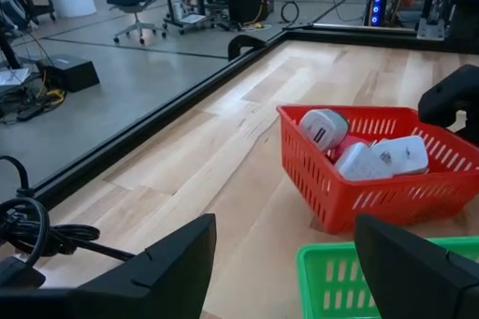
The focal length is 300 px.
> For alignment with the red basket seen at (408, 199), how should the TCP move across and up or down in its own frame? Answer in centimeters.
Right by 9.9 centimeters, down by 4.0 centimeters.
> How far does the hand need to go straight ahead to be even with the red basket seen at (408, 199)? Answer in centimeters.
Approx. 10.5 centimeters.
